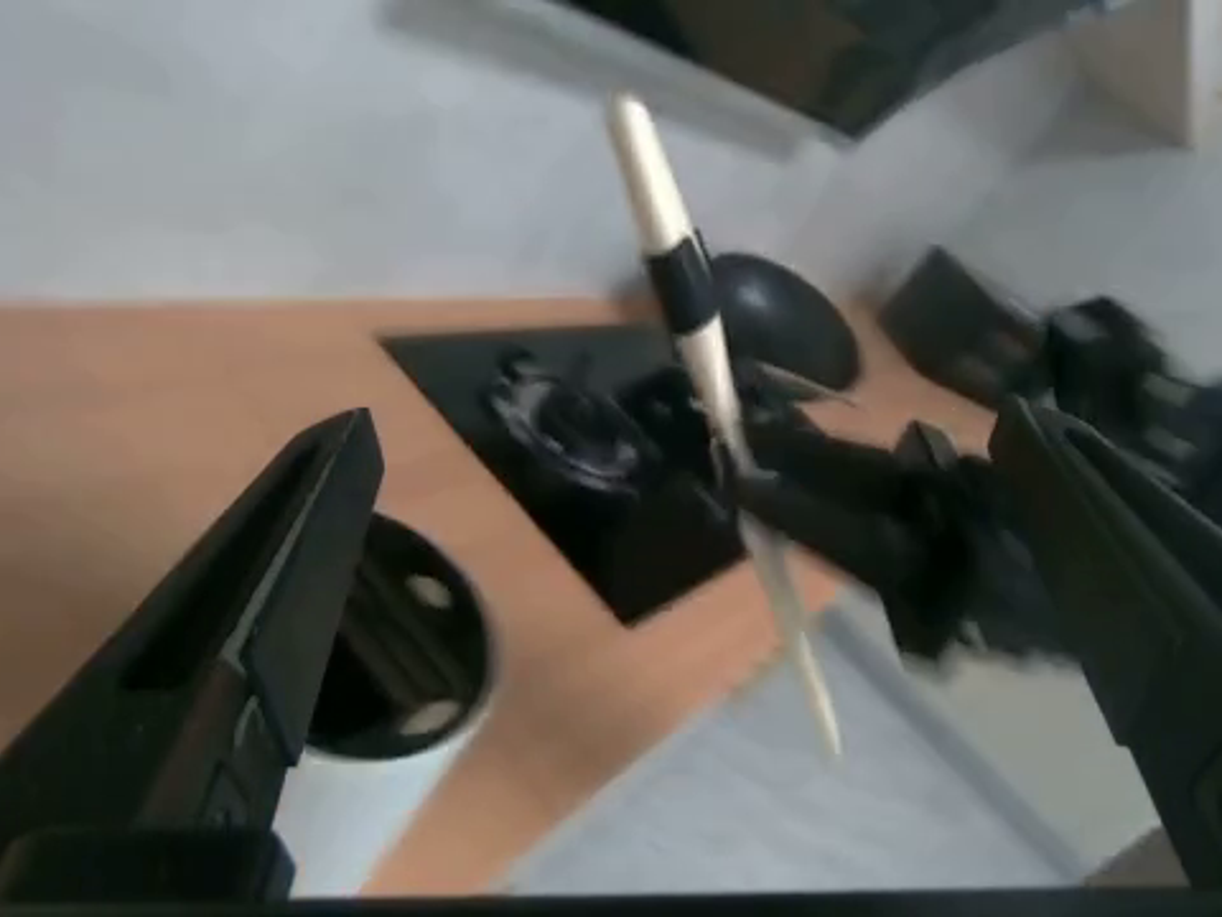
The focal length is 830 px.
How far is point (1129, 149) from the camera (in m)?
1.73
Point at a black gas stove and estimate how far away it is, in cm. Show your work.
Pixel: (566, 398)
Opposite edges: (513, 329), (721, 569)
Size in pixels = sqrt((721 - 513)^2 + (569 - 329)^2) = 318 px
Real size ≈ 37.4 cm
Distance = focal length * real size / size in pixels = 830 * 37.4 / 318 = 97.6 cm
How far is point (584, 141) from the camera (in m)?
0.93
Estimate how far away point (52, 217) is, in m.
0.59
